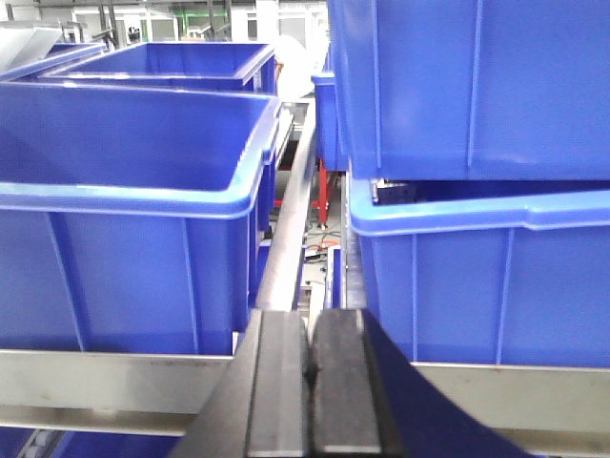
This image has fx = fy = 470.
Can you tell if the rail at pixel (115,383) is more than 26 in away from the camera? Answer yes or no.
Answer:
no
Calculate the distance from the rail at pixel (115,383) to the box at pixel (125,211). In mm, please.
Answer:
187
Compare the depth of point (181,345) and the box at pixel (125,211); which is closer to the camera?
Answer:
box at pixel (125,211)
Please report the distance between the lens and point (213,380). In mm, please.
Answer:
421
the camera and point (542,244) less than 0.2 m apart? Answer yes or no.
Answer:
no
